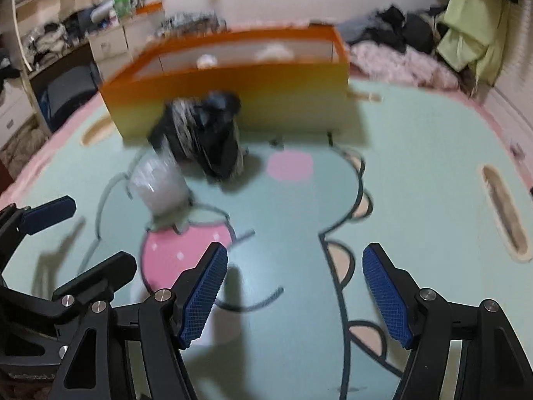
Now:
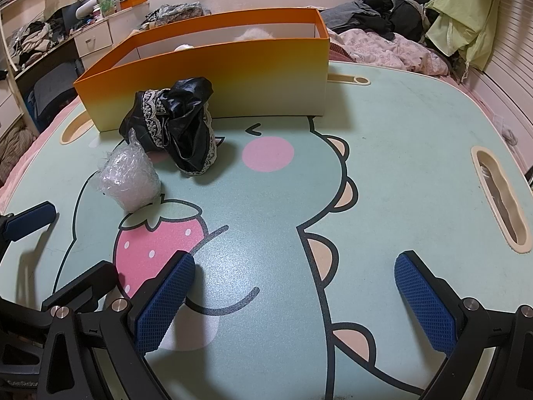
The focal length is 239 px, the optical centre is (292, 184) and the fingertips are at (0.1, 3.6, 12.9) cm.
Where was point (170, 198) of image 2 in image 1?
[198, 204]
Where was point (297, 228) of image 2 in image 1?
[318, 234]
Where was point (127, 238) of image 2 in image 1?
[155, 240]
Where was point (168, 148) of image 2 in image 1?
[198, 158]
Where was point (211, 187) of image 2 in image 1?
[237, 195]
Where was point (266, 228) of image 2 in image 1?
[289, 234]
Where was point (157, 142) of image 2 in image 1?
[187, 152]
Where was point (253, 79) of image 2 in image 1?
[277, 97]
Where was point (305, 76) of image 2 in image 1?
[325, 96]
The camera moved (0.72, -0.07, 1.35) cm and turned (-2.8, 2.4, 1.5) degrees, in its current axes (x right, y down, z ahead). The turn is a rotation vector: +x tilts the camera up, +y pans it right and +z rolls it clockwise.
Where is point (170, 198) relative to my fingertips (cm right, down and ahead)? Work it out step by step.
Same point in image 1: (198, 204)
Lens distortion: too large to triangulate
Estimated depth ~ 13.6 cm
Right of the camera ~ -7.7 cm
Down from the camera ~ 0.9 cm
From the fingertips = (right, down, depth) - fingertips = (-7.7, 0.9, 13.6) - (0.1, 3.6, 12.9) = (-7.8, -2.7, 0.7) cm
Between the fingers? no
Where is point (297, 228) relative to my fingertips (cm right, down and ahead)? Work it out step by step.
Same point in image 1: (318, 234)
Lens distortion: small
Corrected for the turn = (318, 234) rotated by (2.8, -2.4, -1.5) degrees = (309, 221)
Disparity in x = 309 - 297 = 12 px
Pixels from centre = 309 - 292 = 17 px
Depth = (focal length * move right - pixels from centre * move ahead) / disparity = (239 * 0.72 - 17 * 1.35) / 12 = (172.08 - 22.95) / 12 = 149.13 / 12 = 12.4 cm
Right of the camera = (x - centre x) * depth / focal length = (297 - 292) * 12.4 / 239 = 0.3 cm
Down from the camera = (y - centre y) * depth / focal length = (228 - 184) * 12.4 / 239 = 2.3 cm
From the fingertips = (right, down, depth) - fingertips = (0.3, 2.3, 12.4) - (0.1, 3.6, 12.9) = (0.2, -1.3, -0.5) cm
Between the fingers? maybe
